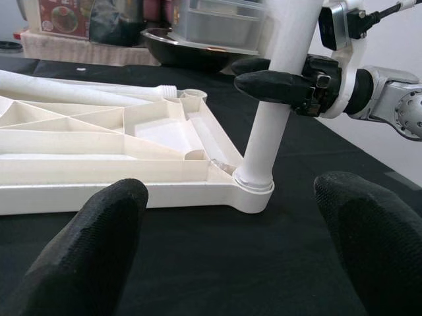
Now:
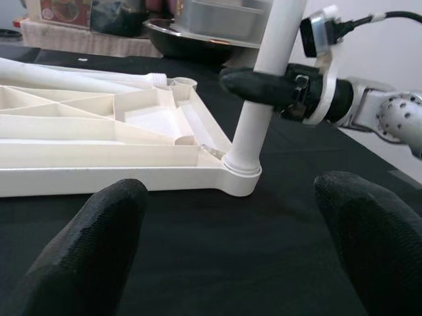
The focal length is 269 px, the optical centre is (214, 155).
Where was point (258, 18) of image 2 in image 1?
[253, 25]
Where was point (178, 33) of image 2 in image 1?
[175, 42]
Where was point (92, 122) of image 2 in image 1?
[102, 135]
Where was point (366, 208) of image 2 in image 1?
on the gripper
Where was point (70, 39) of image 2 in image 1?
[69, 49]
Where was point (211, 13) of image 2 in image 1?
[209, 22]
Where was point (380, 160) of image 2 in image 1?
[378, 163]
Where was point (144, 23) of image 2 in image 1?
[142, 32]
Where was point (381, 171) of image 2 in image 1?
[380, 174]
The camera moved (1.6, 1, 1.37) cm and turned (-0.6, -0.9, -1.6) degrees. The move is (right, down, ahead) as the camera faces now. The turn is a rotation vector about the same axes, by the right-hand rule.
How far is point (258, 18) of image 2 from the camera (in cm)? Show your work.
Match in image 1: (253, 25)
Lens distortion: small
Corrected for the turn = (253, 25) rotated by (0.6, 0.9, 1.6) degrees = (261, 22)
Parallax in y = 22 − 18 = 4 px, too small to triangulate
Estimated depth ≈ 81.6 cm
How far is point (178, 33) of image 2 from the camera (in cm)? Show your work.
Match in image 1: (175, 42)
Lens distortion: small
Corrected for the turn = (175, 42) rotated by (0.6, 0.9, 1.6) degrees = (182, 38)
Parallax in y = 38 − 33 = 5 px, too small to triangulate
Estimated depth ≈ 78.2 cm
